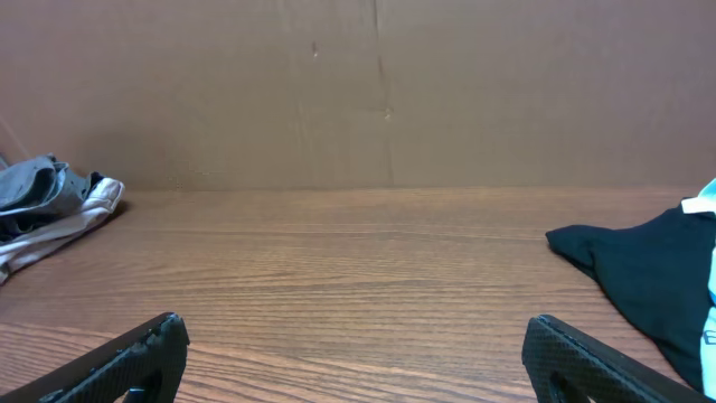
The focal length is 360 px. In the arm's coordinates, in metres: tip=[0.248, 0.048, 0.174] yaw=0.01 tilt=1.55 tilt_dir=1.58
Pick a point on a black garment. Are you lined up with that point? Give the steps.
Black garment: pixel (647, 261)
Going straight down, the gripper lands: below the image
Offset right in the image: about 0.268 m
Offset up in the image: about 0.221 m
Image right, in the arm's axes = (cos(yaw), sin(yaw)) = (cos(0.01), sin(0.01)) = (1.000, 0.010)
Image up, in the arm's axes = (-sin(yaw), cos(yaw)) = (-0.010, 1.000)
Move = offset right * image right + offset up * image up = 0.268 * (1.000, 0.010) + 0.221 * (-0.010, 1.000) = (0.266, 0.224) m
Goal = tip + move = (0.248, 0.048) + (0.266, 0.224) = (0.514, 0.272) m
Length of the move = sqrt(0.266^2 + 0.224^2) = 0.348 m
Lined up (within 0.02 m)? 0.348 >= 0.02, so no
